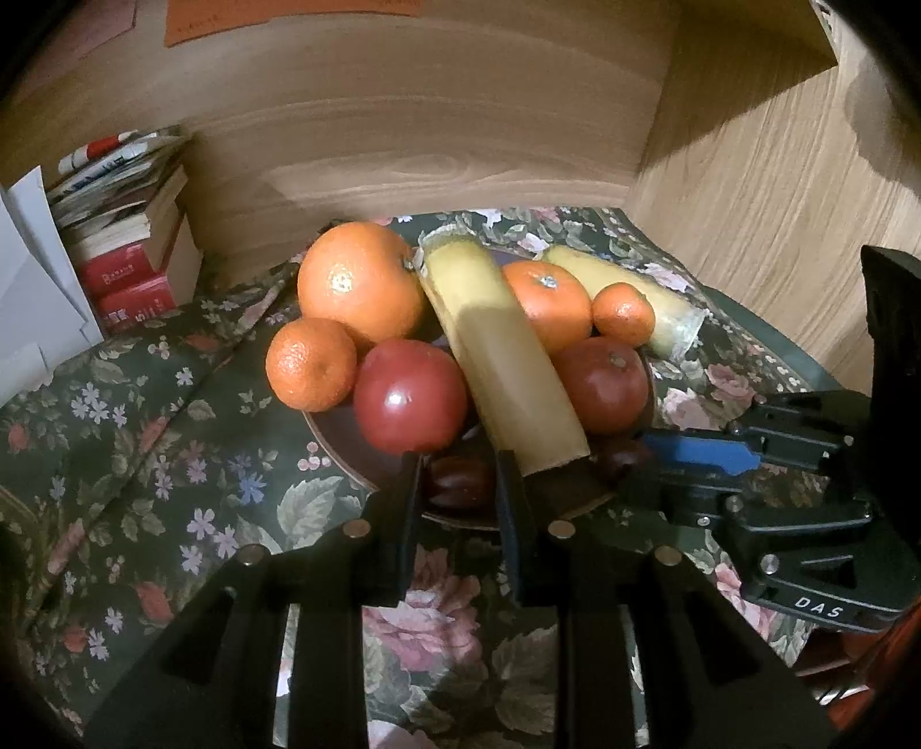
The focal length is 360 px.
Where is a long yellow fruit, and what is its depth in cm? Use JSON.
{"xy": [525, 412], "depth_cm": 13.0}
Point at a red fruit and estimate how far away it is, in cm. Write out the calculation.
Pixel: (410, 388)
Endpoints: (353, 396), (466, 396)
Span in the image = 466 − 353 = 113 px
Actual span ≈ 4.3 cm
Distance from the camera = focal length × actual span / span in the image = 360 × 4.3 / 113 = 13.7 cm
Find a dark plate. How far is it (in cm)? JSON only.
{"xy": [577, 492], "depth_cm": 13.7}
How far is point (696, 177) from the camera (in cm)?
30.6
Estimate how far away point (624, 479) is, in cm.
12.2
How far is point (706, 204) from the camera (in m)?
0.309
